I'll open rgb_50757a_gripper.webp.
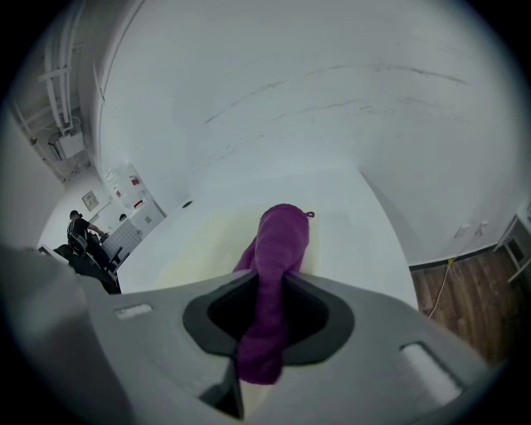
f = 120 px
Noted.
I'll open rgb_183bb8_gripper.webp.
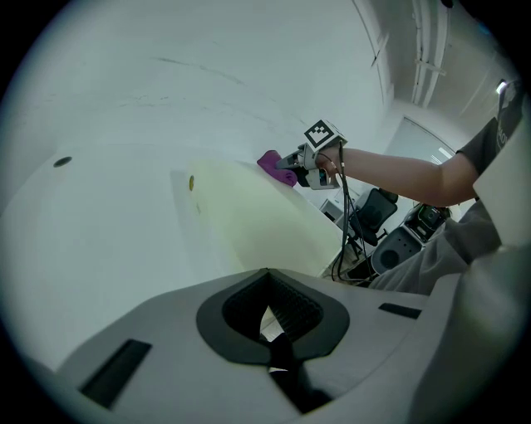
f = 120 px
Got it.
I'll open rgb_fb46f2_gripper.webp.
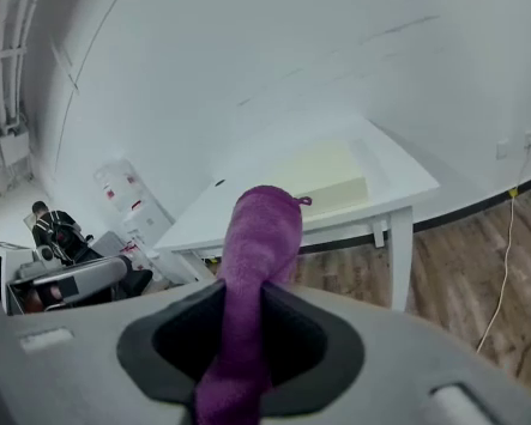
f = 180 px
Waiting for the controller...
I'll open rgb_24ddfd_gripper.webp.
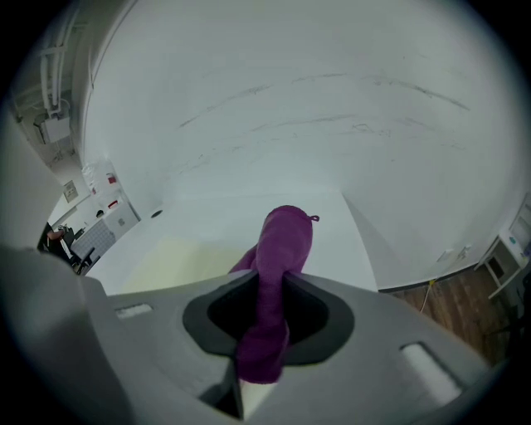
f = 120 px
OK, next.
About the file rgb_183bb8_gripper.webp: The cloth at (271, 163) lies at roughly 38cm from the camera.
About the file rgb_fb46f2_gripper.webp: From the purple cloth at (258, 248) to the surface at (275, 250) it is 1cm.
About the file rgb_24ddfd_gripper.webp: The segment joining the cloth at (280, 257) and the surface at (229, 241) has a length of 20cm.
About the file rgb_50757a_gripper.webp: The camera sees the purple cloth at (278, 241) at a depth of 11cm.
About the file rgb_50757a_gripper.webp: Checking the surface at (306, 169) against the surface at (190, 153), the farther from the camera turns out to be the surface at (190, 153).
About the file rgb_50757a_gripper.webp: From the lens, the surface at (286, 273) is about 10cm away.
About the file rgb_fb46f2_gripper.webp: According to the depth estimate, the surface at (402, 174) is 37cm from the camera.
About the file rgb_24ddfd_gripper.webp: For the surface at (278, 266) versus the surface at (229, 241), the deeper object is the surface at (229, 241).
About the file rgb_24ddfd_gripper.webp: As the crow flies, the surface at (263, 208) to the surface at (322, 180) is 20cm.
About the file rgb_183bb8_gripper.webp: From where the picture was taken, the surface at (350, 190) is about 218cm away.
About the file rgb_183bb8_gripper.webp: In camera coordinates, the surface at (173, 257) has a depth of 16cm.
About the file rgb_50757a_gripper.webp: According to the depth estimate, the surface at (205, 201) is 57cm from the camera.
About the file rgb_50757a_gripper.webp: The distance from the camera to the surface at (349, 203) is 25cm.
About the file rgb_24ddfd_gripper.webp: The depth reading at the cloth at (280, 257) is 10cm.
